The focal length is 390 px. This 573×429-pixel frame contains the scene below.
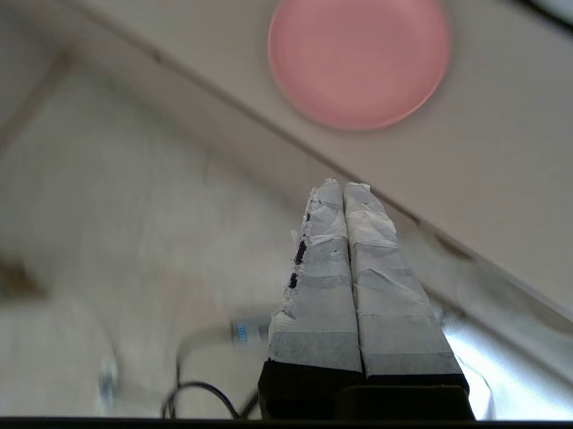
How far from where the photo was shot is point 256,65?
0.472m

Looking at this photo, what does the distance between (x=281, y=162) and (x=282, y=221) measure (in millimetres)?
767

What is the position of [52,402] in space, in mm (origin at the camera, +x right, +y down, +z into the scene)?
(-794, 640, 1344)

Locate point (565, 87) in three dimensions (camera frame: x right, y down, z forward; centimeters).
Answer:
(32.2, -14.6, 42.5)

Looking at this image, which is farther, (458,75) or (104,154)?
(104,154)

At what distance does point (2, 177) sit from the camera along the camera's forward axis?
148.4 cm

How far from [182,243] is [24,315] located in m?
0.606

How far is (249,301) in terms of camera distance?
132.7cm

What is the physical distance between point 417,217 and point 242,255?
3.212 feet

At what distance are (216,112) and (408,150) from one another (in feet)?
0.919

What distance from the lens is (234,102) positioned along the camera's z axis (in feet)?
1.560

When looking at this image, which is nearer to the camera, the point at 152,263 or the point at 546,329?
the point at 546,329

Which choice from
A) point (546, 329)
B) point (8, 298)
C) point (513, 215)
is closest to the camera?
point (513, 215)

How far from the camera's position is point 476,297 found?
80.4 centimetres

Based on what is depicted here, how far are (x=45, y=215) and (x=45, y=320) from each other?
372 millimetres

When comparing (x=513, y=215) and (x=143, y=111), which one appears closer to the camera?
(x=513, y=215)

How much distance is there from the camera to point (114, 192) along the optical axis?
1.433 metres

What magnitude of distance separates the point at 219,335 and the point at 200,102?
944mm

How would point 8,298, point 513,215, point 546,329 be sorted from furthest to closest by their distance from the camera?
point 8,298, point 546,329, point 513,215

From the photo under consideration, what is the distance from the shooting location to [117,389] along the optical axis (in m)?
1.313

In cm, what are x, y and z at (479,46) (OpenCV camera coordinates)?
(22.7, -19.8, 44.2)

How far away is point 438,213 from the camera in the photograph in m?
0.425

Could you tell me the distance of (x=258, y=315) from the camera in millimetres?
1317
